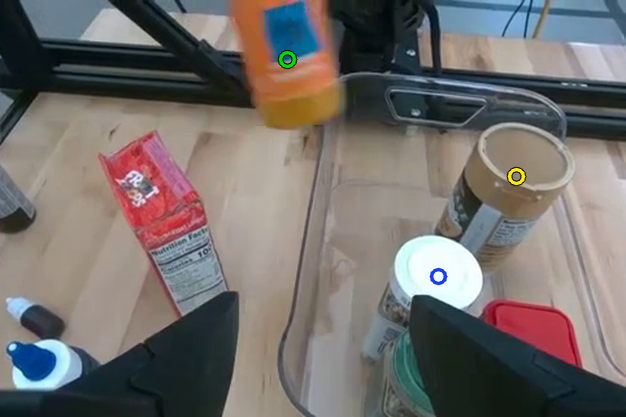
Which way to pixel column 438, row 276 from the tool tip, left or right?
From what I can see, right.
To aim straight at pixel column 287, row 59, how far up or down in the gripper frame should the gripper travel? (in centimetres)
Nudge it 6.4 centimeters up.
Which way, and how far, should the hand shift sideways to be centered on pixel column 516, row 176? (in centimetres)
I'd say 12.6 centimeters right.
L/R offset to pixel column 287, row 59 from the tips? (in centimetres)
1.4 centimeters left.
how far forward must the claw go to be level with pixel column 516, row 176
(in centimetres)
16.0 centimeters forward.
